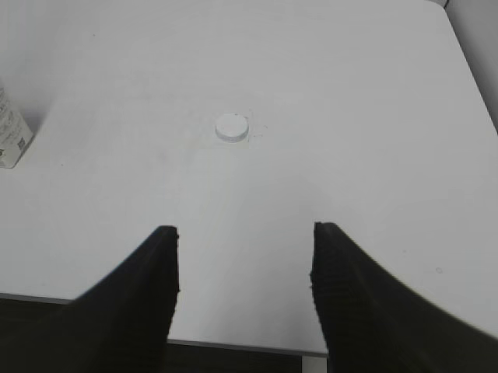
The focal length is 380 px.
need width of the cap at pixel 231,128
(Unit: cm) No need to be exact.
4
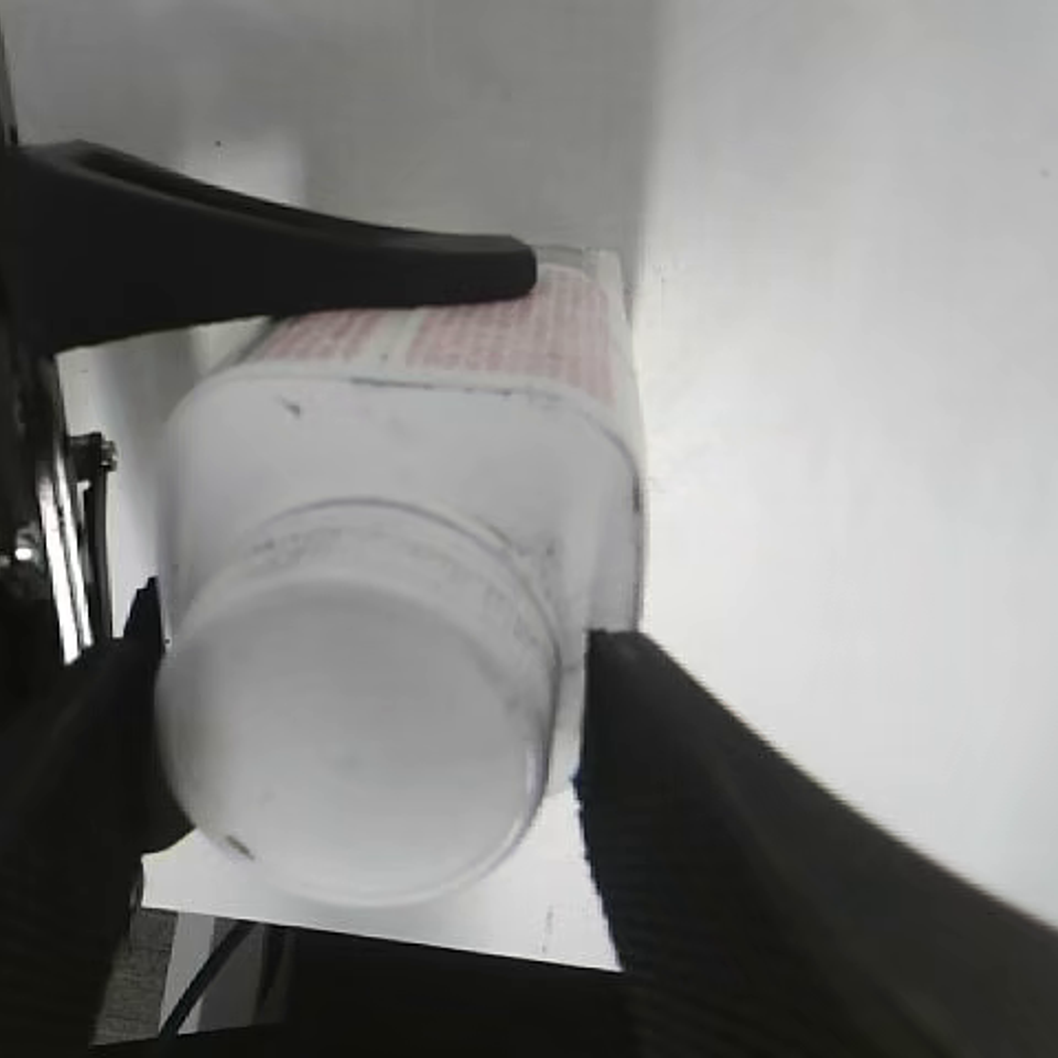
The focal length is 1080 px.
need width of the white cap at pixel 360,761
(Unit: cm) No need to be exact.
3
